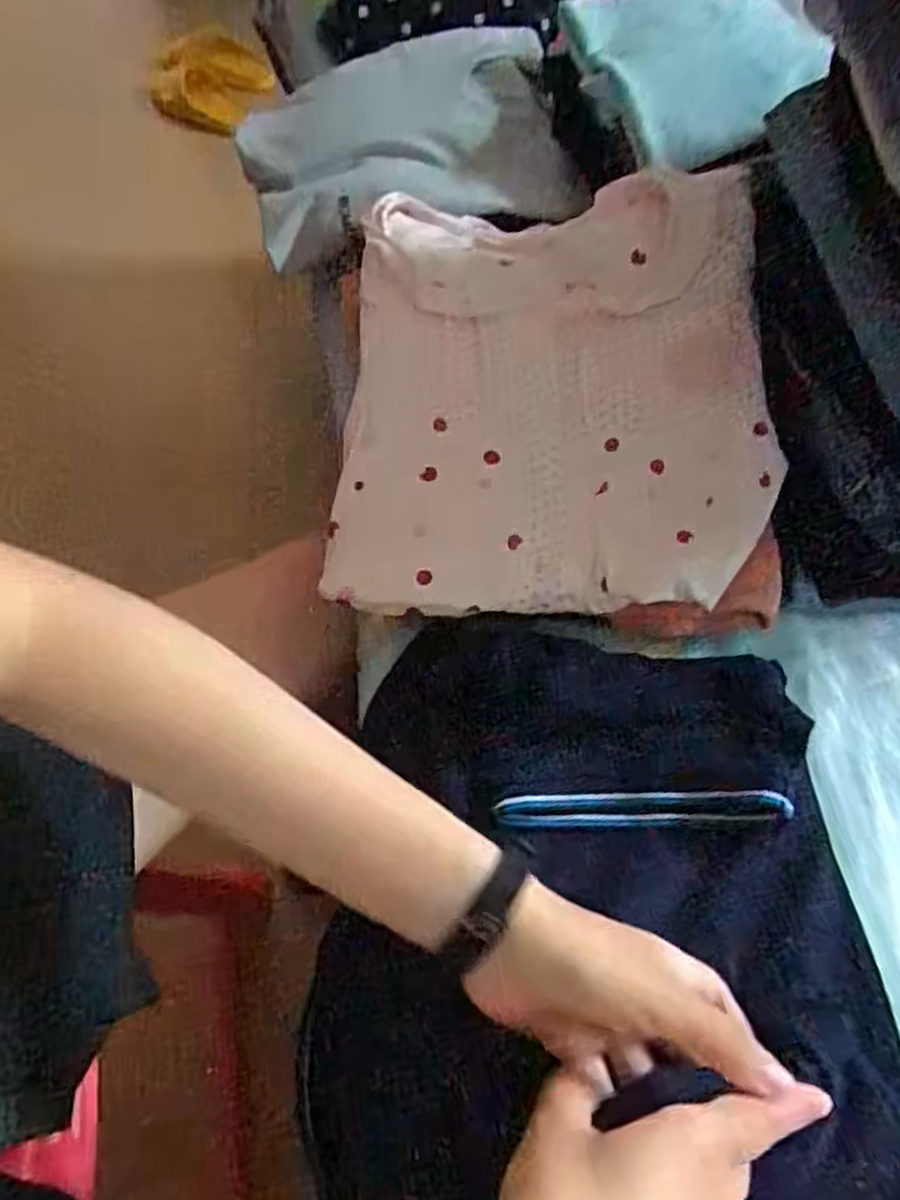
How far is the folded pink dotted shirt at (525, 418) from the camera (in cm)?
48.1
